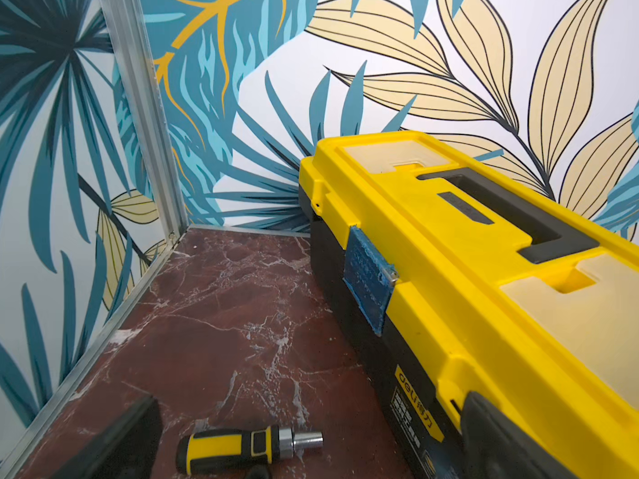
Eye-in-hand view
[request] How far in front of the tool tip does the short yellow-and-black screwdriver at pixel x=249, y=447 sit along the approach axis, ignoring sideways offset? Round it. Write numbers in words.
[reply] eight centimetres
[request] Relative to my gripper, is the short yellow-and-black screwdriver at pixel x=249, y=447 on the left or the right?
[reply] left
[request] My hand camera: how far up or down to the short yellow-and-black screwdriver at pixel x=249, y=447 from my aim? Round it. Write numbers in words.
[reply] down by seventeen centimetres
